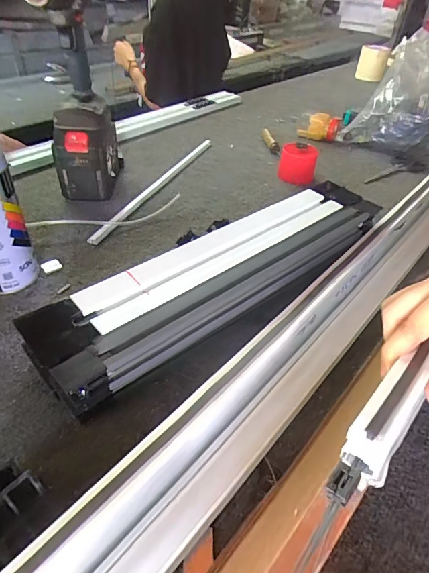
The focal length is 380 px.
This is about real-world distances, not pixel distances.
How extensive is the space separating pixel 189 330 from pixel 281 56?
1.88 metres

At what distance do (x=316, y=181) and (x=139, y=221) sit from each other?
0.34 m

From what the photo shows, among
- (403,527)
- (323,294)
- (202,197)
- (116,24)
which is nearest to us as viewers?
(403,527)

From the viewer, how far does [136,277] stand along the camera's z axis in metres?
0.36

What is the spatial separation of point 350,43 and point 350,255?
2300mm

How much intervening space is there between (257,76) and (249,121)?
96.1 centimetres

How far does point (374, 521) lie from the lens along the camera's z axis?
28.8cm

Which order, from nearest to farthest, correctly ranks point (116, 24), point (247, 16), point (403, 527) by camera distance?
1. point (403, 527)
2. point (116, 24)
3. point (247, 16)

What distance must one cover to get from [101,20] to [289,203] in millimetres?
1227

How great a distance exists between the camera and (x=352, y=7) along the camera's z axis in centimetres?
221.1

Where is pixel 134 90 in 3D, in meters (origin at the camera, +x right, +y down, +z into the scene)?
(-0.254, -0.619, 1.213)

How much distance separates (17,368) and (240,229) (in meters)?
0.27

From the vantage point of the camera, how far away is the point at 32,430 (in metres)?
0.32

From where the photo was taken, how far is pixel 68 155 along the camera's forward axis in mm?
532

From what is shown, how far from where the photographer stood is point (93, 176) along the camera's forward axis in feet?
1.81

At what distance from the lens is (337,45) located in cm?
215.7

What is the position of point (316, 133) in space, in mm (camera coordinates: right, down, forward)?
(221, -331, 828)

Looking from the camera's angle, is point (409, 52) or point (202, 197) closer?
point (202, 197)

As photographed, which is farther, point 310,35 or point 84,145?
point 310,35

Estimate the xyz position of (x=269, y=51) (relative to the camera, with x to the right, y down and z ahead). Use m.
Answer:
(0.251, -1.064, 1.740)

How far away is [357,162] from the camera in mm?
782

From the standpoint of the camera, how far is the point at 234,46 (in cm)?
159.6
